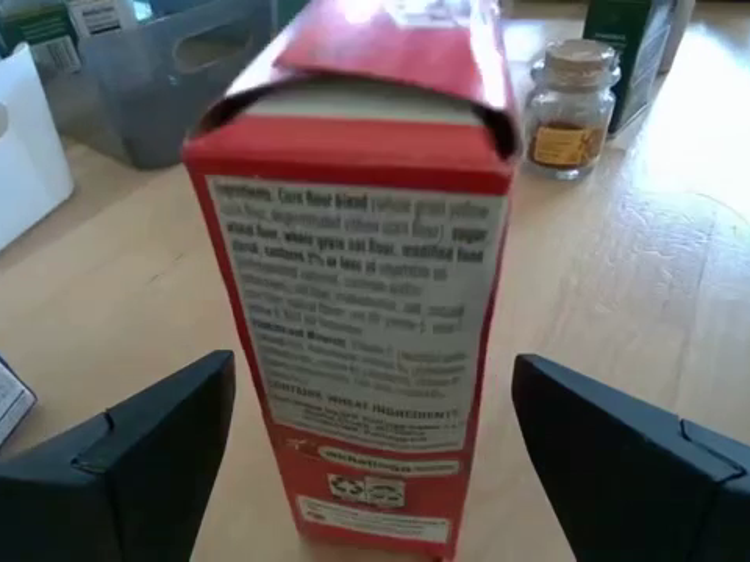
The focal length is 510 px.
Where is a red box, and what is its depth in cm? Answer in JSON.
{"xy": [353, 147], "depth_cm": 5.4}
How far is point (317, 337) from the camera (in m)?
0.07
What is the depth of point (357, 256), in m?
0.06
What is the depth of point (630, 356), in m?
0.18
